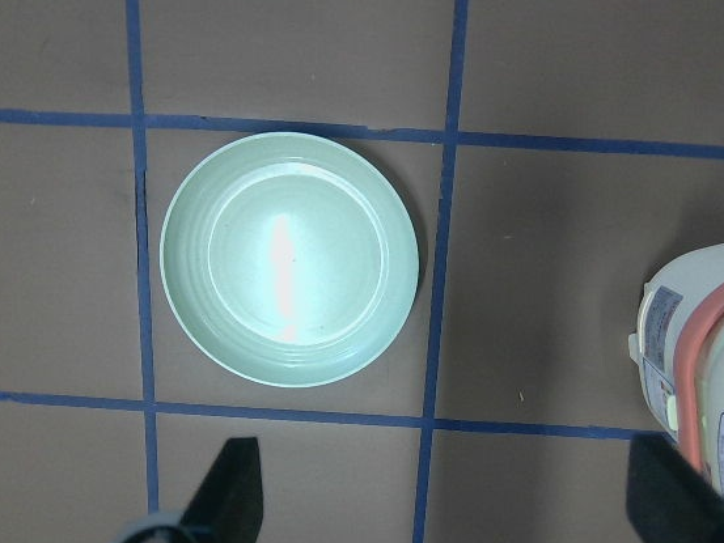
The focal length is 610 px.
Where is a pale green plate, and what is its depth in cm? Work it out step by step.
Pixel: (288, 250)
Endpoints: (160, 260), (418, 260)
Size in pixels = 418 - 160 = 258 px
Real size ~ 20.5 cm
Distance from the camera = focal length * real size / size in pixels = 610 * 20.5 / 258 = 48.5 cm
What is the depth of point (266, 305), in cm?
49.4
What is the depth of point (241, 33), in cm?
46.1
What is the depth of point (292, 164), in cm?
47.3
